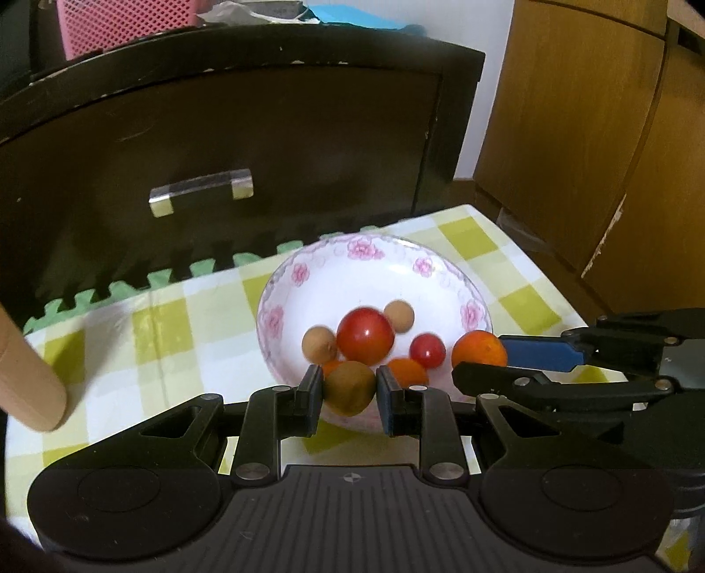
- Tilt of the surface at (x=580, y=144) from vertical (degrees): 3°
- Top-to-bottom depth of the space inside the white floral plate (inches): 1.1 inches
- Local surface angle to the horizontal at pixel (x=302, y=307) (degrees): 21°
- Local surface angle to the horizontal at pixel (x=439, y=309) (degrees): 24°
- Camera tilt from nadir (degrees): 41°
